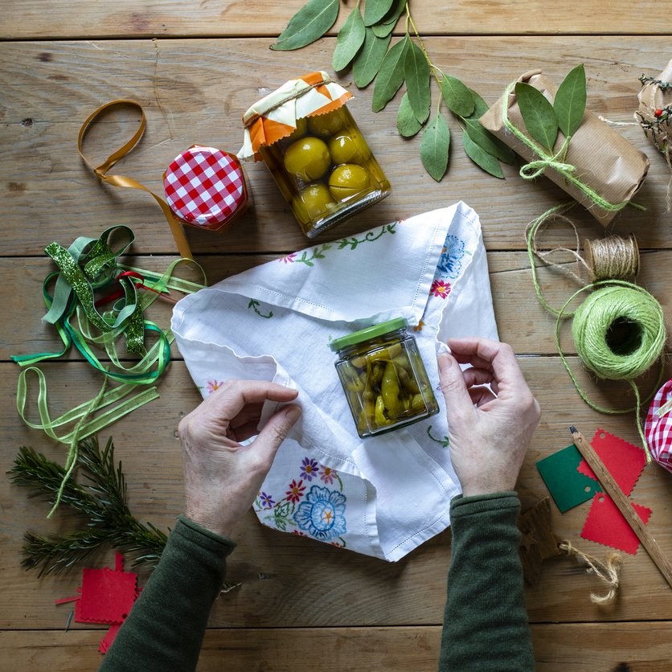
Say the depth of the white embroidered cloth.
=> Estimated at 69.9 centimeters.
Say the depth of the surface at column 134, row 279.
=> Somewhere near 70.8 centimeters.
How much distance separates the camera from the surface at column 432, row 0?
=> The surface at column 432, row 0 sits about 71.4 centimeters away.
What is the distance between the camera and the surface at column 408, row 115?
=> About 71.1 centimeters from the camera.
Compute the depth of the surface at column 285, row 126 in camera coordinates.
=> Maybe 63.5 centimeters.
Estimate how far the surface at column 408, row 115 lies from the white embroidered cloth near column 302, row 360 in the physical scene.
=> Somewhere around 23.1 centimeters.
Find the real distance, not the image one, between the surface at column 432, row 0 and the surface at column 285, row 126.
=> Roughly 19.0 centimeters in a straight line.
